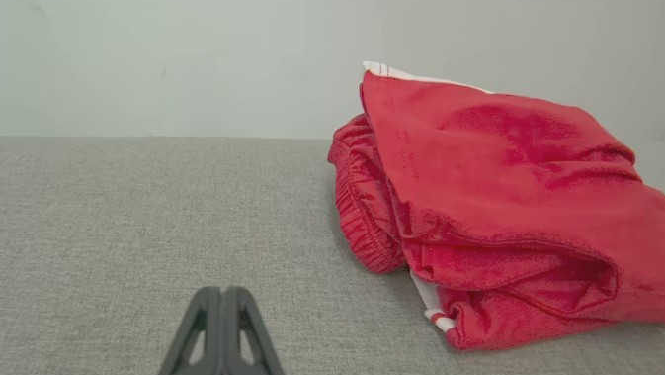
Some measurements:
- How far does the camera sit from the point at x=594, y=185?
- From where the picture was taken, the point at x=594, y=185 is about 11 in away.
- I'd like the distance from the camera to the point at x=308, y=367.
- The picture puts the point at x=308, y=367 at a depth of 8 in.
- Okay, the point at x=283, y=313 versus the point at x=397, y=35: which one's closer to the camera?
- In this photo, of the point at x=283, y=313 and the point at x=397, y=35, the one closer to the camera is the point at x=283, y=313.
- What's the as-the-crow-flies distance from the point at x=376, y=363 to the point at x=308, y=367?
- The estimated distance from the point at x=308, y=367 to the point at x=376, y=363 is 1 in.
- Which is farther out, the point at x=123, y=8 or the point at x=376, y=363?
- Of the two, the point at x=123, y=8 and the point at x=376, y=363, the farther is the point at x=123, y=8.
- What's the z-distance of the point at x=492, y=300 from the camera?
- Relative to the camera, the point at x=492, y=300 sits at a depth of 9 in.
